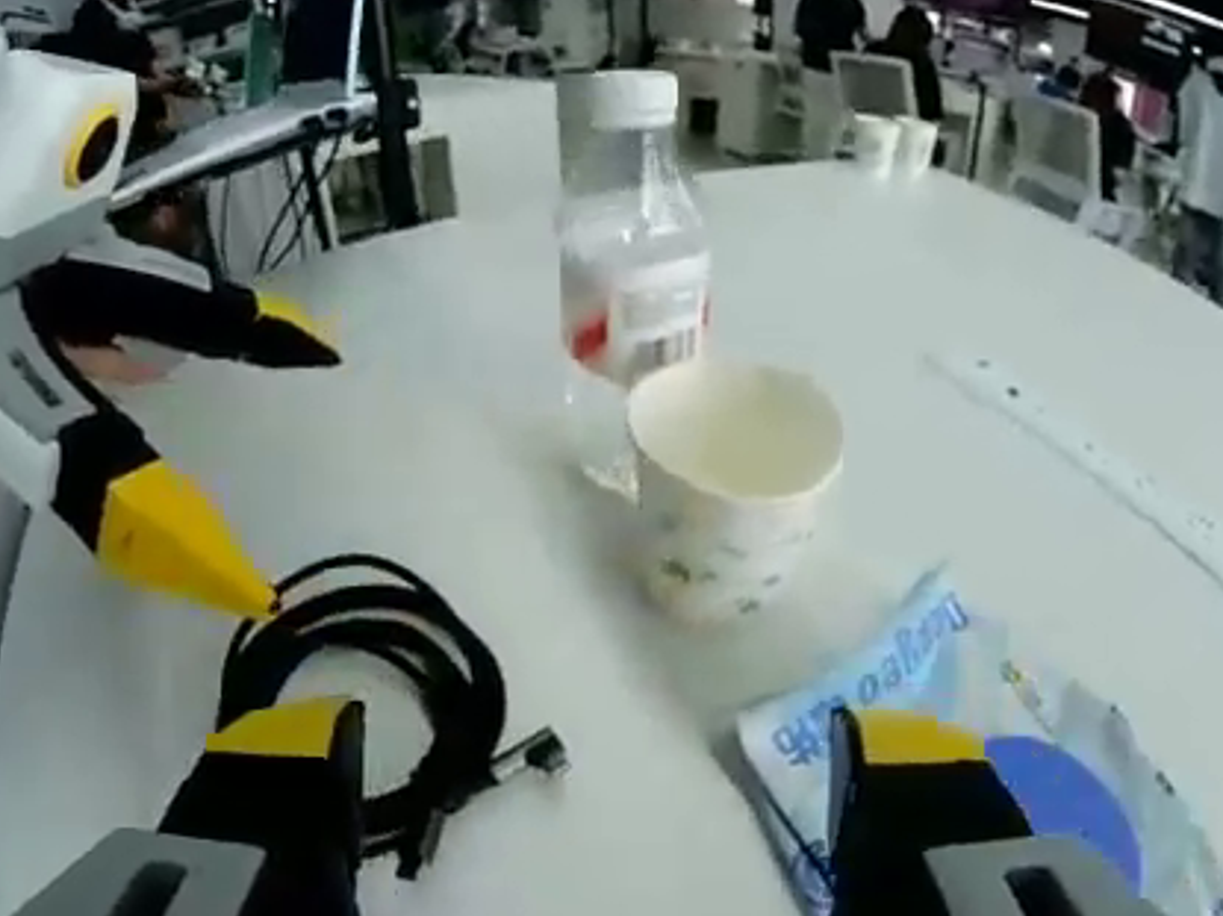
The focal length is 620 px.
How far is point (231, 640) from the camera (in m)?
0.215
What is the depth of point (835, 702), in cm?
17.3
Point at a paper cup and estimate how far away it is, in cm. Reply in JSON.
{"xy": [741, 440], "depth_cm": 19.2}
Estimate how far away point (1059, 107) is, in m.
1.593
